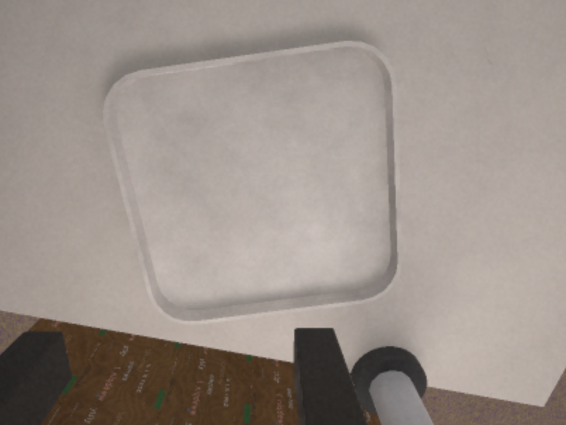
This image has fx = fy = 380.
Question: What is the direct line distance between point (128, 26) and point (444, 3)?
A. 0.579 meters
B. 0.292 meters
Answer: B.

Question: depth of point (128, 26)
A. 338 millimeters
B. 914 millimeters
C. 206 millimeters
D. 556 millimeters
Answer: A.

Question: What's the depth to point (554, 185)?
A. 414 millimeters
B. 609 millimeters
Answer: A.

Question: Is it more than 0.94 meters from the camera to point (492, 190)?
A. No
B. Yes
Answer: A.

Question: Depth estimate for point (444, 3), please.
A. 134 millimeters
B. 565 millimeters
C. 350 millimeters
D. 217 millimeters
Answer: C.

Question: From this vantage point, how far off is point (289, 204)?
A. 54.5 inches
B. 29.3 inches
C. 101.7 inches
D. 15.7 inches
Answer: D.

